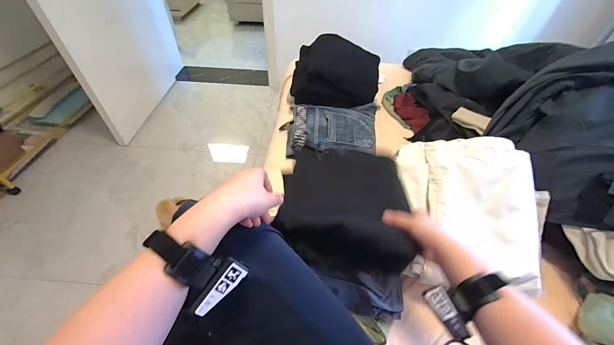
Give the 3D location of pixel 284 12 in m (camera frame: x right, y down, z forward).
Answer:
(-0.166, -1.165, 1.931)

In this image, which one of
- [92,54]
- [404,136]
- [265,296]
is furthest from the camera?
[92,54]

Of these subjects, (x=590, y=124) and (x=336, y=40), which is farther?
(x=336, y=40)

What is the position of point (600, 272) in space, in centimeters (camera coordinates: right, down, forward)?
(65.0, 22.2, 58.8)

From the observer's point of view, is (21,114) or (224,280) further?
(21,114)

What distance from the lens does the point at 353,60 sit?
3.611ft

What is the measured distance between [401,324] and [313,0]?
2.201 m

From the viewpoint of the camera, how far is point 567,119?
674mm

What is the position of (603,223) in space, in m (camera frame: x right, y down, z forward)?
(0.667, 0.116, 0.599)

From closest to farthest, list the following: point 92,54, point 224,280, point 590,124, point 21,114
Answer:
point 224,280 → point 590,124 → point 92,54 → point 21,114

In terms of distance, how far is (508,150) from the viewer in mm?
623

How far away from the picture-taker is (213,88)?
6.955ft

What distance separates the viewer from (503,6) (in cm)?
187.8

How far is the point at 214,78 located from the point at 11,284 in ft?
6.064

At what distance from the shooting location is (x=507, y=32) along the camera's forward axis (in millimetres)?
1935

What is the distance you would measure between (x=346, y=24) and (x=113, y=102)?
1792mm

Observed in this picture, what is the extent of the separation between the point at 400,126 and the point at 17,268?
1728 mm

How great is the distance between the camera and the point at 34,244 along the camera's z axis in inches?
49.89

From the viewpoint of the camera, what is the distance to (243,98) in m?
2.004

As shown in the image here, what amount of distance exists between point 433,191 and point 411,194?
0.048 metres

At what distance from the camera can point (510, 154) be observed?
2.022 feet

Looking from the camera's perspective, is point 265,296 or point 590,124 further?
point 590,124

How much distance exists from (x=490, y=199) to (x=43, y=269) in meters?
1.702
